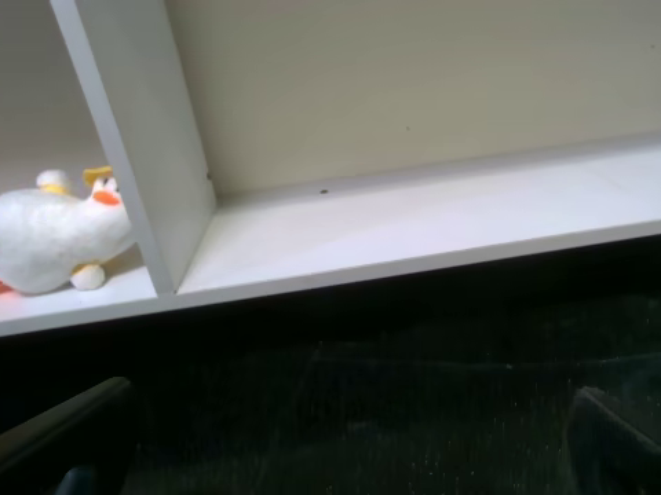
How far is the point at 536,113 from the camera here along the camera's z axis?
1.578 feet

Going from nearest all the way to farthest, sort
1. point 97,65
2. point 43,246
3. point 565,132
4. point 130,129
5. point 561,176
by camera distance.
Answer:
1. point 97,65
2. point 130,129
3. point 43,246
4. point 561,176
5. point 565,132

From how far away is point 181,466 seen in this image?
294 millimetres

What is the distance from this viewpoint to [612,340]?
0.324 m

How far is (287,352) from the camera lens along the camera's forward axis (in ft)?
1.230

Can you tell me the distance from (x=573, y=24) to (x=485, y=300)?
29.8cm

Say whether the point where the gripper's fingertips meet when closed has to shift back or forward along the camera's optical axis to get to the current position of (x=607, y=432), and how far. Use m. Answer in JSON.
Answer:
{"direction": "back", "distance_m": 0.019}

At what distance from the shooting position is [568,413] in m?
0.278

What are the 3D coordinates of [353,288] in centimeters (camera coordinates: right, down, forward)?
(2.2, 3.9, 43.1)

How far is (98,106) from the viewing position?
26.2cm

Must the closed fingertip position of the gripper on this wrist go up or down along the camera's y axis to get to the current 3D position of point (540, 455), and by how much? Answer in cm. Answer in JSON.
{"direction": "down", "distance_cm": 9.1}

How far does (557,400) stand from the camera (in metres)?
0.288

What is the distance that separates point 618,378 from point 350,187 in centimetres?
28.7

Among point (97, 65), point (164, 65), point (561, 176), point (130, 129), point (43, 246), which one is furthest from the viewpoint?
point (561, 176)

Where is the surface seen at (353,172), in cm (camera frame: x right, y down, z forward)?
(2.6, -8.2, 49.4)

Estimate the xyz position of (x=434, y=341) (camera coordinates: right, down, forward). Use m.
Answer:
(0.084, 0.076, 0.357)

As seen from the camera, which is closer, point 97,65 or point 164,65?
point 97,65

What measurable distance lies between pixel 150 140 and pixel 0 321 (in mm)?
160

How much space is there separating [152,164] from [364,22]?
24.5cm

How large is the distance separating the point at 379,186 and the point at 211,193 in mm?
169

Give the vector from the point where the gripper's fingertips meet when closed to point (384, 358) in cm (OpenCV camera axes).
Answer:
(3.8, 5.6, 25.2)

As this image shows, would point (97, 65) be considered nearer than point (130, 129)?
Yes

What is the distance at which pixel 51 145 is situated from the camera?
0.441 metres

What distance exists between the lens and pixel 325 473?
0.891 ft

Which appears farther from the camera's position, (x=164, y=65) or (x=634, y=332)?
(x=164, y=65)

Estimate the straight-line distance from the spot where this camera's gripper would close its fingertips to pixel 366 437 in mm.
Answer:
212

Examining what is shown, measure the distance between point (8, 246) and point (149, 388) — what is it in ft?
0.472
